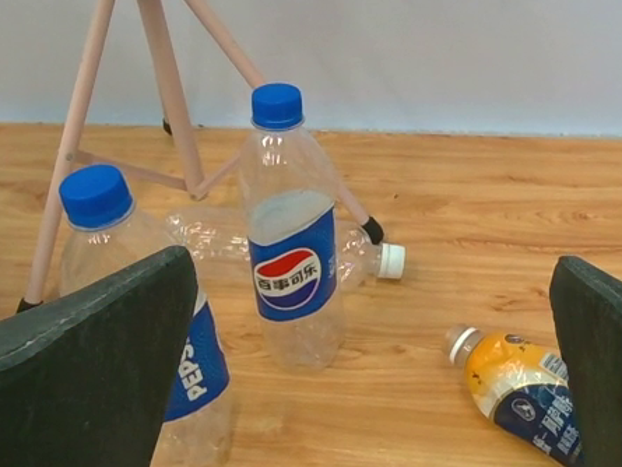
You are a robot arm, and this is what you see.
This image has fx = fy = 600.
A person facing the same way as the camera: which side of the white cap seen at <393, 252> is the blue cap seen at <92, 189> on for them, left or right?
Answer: Left.
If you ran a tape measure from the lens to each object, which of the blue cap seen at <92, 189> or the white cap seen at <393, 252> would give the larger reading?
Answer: The white cap.
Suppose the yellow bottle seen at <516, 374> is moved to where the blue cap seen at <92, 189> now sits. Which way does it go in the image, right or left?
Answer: Left.
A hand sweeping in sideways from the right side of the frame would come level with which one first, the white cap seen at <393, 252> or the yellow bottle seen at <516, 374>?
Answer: The yellow bottle.
